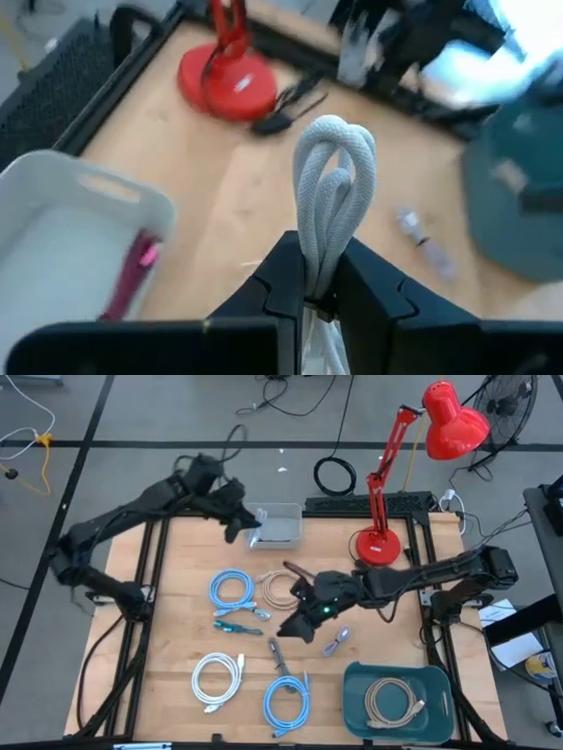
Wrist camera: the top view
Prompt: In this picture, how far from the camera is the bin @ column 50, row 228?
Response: 13.3 in

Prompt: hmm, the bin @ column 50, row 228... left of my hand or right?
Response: Left

